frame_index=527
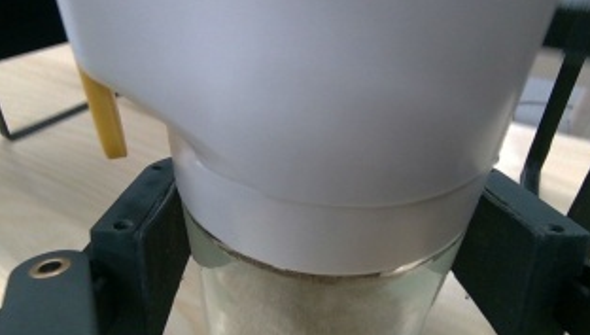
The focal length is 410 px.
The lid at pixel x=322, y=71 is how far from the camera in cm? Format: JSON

{"estimate_cm": 4.0}

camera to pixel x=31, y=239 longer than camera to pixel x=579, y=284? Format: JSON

{"estimate": true}

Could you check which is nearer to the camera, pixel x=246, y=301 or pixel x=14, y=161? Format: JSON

{"estimate": "pixel x=246, y=301"}

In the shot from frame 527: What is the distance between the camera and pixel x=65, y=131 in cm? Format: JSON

{"estimate_cm": 37.1}

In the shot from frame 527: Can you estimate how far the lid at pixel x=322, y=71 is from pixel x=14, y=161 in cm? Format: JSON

{"estimate_cm": 37.0}

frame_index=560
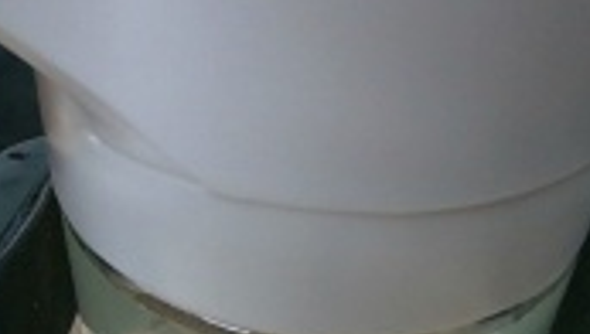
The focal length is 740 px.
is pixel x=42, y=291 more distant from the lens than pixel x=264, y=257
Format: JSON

{"estimate": true}

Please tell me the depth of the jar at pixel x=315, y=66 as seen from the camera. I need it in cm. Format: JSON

{"estimate_cm": 4.4}

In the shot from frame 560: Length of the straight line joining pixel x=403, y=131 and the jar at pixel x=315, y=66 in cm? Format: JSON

{"estimate_cm": 0.7}

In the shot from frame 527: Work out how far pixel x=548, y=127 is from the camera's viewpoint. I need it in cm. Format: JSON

{"estimate_cm": 31.7}

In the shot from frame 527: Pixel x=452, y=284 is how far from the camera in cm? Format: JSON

{"estimate_cm": 24.8}

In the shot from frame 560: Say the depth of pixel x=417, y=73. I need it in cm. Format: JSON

{"estimate_cm": 4.5}

